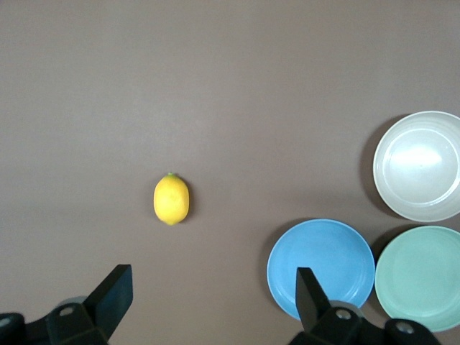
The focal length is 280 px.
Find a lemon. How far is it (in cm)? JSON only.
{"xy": [171, 201], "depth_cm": 47.7}
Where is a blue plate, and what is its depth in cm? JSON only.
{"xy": [326, 246], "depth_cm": 52.3}
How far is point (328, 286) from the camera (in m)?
0.527
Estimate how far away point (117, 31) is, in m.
0.519
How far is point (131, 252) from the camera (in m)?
0.542
